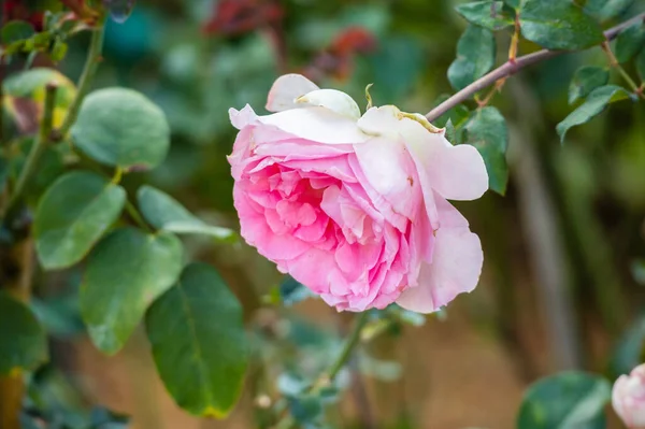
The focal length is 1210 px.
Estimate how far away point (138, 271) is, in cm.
44.7
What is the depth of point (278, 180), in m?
0.365
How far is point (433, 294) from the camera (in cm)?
36.1
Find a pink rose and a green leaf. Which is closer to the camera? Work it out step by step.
Pink rose: at (356, 199), depth: about 34.8 cm
Green leaf: at (200, 342), depth: about 45.2 cm
Comparison: 34.8 < 45.2
Answer: pink rose
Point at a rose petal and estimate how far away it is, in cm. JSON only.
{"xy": [446, 268], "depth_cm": 35.9}
